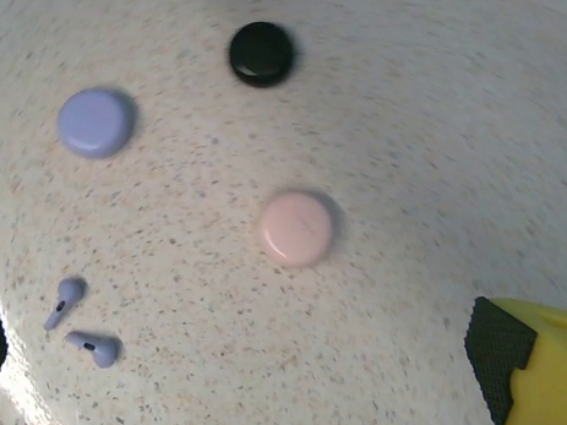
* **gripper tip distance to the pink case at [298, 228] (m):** 0.211
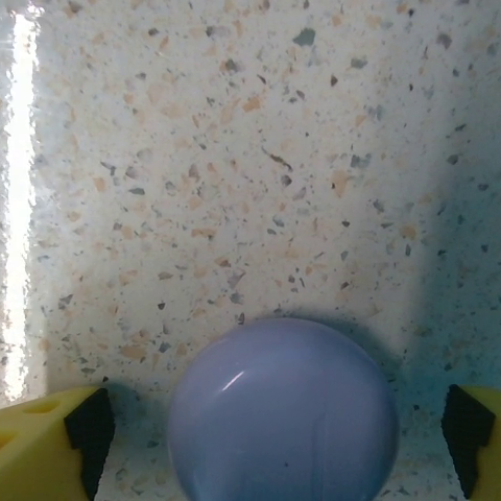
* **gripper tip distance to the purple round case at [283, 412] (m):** 0.016
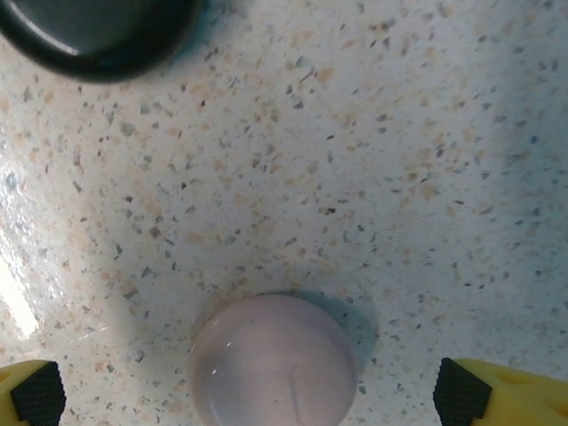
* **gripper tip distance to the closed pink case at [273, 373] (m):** 0.019
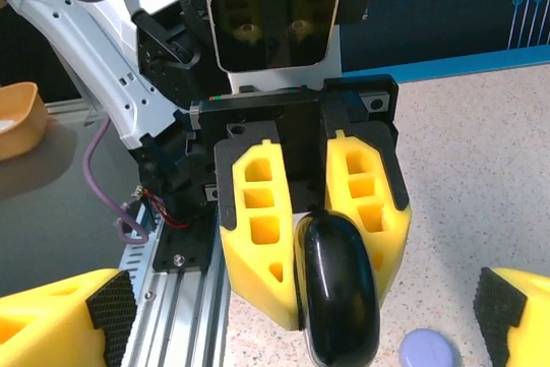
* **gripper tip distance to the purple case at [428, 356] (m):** 0.328
